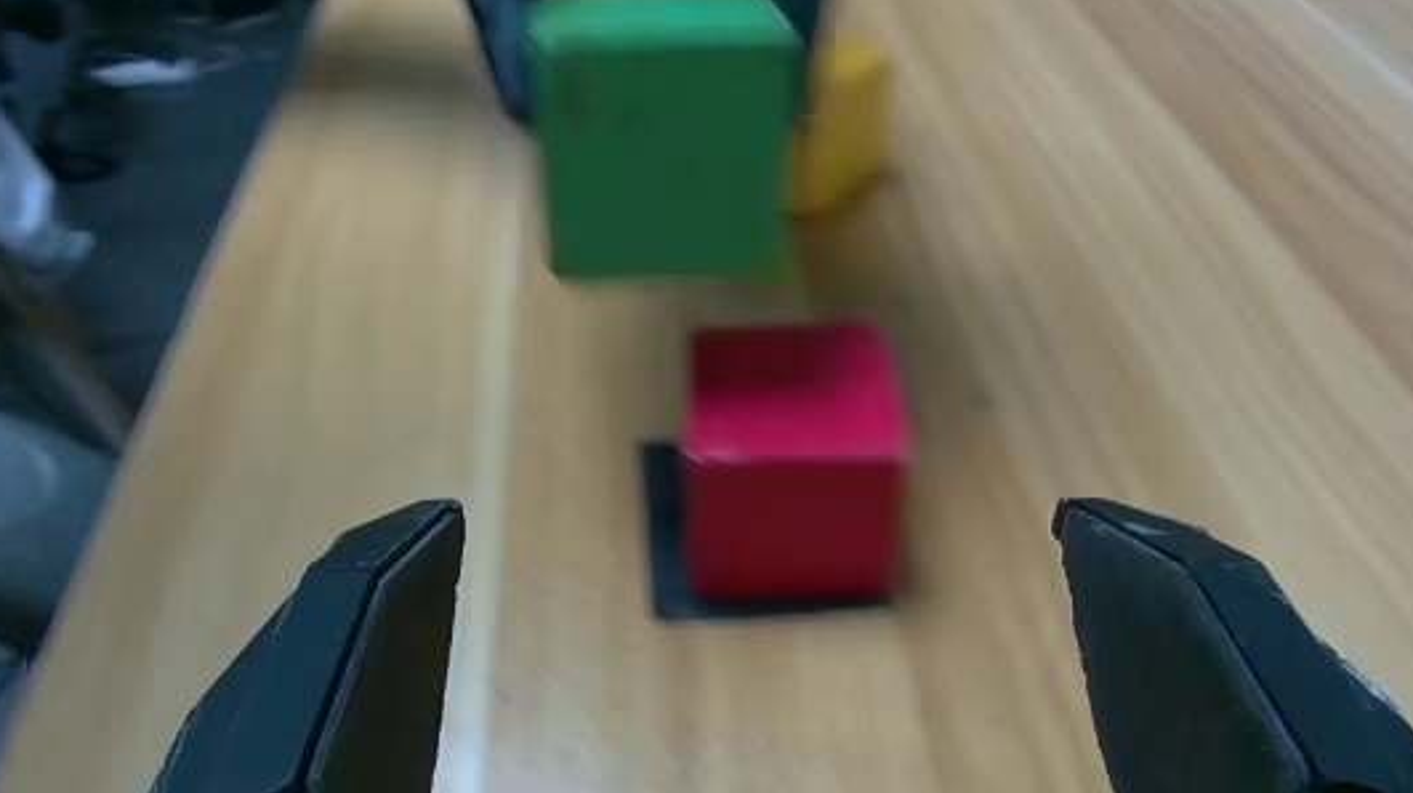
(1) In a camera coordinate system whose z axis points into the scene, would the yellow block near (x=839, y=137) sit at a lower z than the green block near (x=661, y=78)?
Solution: no
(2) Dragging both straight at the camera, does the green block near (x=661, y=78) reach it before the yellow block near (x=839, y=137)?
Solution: yes
